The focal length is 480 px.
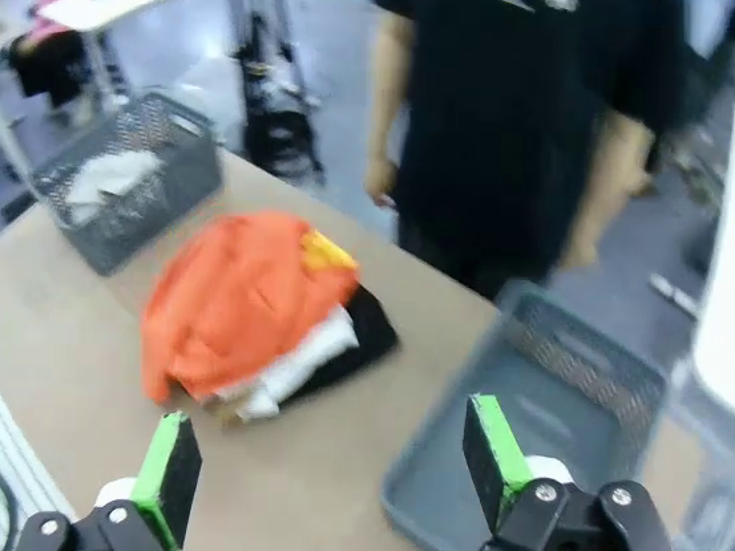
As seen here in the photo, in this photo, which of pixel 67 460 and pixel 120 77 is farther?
pixel 120 77

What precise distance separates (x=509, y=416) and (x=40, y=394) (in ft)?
2.139

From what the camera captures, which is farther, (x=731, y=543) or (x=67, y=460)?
(x=731, y=543)

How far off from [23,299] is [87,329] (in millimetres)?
165

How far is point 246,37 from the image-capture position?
1.525 m

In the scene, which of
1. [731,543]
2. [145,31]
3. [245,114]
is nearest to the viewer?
[731,543]

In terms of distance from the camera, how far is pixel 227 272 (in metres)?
0.563

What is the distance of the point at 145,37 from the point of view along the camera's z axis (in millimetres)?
3126

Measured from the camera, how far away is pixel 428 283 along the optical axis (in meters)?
0.709

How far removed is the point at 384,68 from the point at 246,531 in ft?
2.315

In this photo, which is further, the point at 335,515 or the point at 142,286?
the point at 142,286

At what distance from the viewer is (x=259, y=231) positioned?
0.571 metres

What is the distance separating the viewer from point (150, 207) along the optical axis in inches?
27.93

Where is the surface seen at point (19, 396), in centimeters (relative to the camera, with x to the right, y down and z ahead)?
(-51.1, 17.4, 56.8)

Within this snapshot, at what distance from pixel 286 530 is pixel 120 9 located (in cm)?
181.8

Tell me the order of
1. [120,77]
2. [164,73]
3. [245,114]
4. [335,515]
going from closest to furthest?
[335,515]
[245,114]
[120,77]
[164,73]

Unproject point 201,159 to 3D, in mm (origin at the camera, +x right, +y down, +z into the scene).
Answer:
(-268, -189, 744)

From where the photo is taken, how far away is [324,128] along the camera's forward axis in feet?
7.839

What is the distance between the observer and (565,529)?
8.4 centimetres

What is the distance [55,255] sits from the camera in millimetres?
728

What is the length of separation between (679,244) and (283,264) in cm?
214.6

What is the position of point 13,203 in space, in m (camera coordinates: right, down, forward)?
(-1.768, -0.377, 1.966)

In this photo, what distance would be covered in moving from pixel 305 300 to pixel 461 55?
0.389 meters
